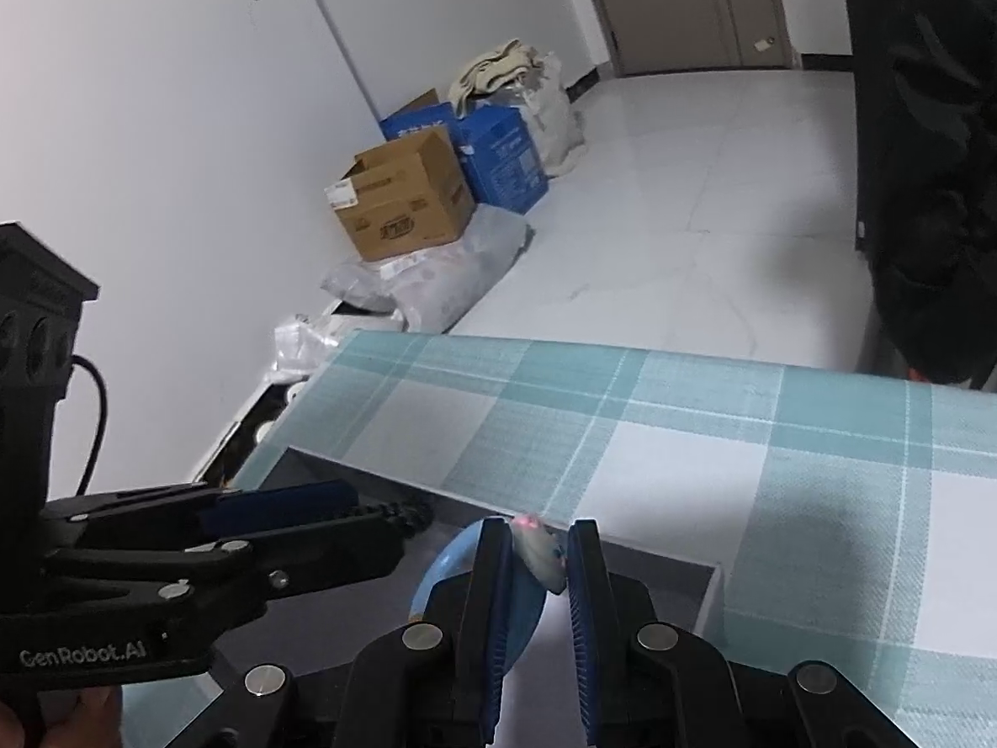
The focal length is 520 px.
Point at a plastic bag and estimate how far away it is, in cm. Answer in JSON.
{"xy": [437, 284], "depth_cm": 102.6}
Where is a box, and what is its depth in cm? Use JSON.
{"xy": [404, 197], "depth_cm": 100.9}
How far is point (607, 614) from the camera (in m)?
0.085
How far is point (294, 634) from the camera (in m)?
0.195
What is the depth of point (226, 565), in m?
0.102
